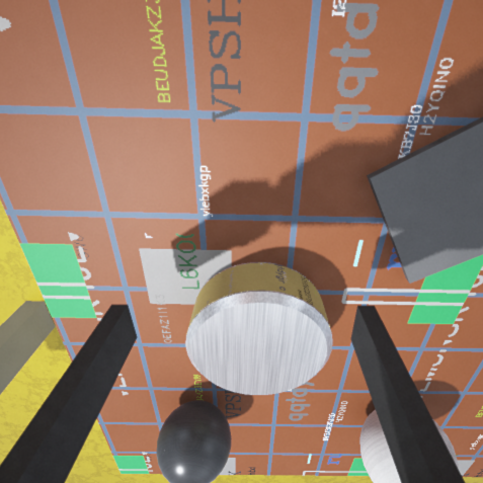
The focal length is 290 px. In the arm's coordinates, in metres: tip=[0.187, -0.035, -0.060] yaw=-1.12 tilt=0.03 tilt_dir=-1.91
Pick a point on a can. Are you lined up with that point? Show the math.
Can: pixel (258, 329)
Spot straight below the gripper: (242, 310)
Error right in the image ≈ 0.008 m
Error up in the image ≈ -0.013 m
Image right, in the arm's axes = (cos(yaw), sin(yaw)) = (cos(-1.12), sin(-1.12)) = (0.436, -0.900)
Image up, in the arm's axes = (-sin(yaw), cos(yaw)) = (0.900, 0.436)
Move = error right × image right + error up × image up = 0.008 × (0.436, -0.900) + (-0.013) × (0.900, 0.436) = (-0.008, -0.013) m
New position = tip + move = (0.187, -0.035) + (-0.008, -0.013) = (0.179, -0.048) m
Distance to move = √((-0.008)² + (-0.013)²) = 0.015 m
Lined up (within 0.02 m)? 0.015 < 0.02, so yes
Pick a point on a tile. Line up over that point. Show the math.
Tile: pixel (466, 191)
Spot straight below the gripper: (242, 310)
Error right in the image ≈ 0.115 m
Error up in the image ≈ 0.052 m
Image right, in the arm's axes = (cos(yaw), sin(yaw)) = (cos(-1.12), sin(-1.12)) = (0.436, -0.900)
Image up, in the arm's axes = (-sin(yaw), cos(yaw)) = (0.900, 0.436)
Move = error right × image right + error up × image up = 0.115 × (0.436, -0.900) + 0.052 × (0.900, 0.436) = (0.097, -0.081) m
New position = tip + move = (0.187, -0.035) + (0.097, -0.081) = (0.284, -0.116) m
Distance to move = √(0.097² + (-0.081)²) = 0.126 m
Lined up before the move (within 0.02 m)? 0.126 ≥ 0.02, so no
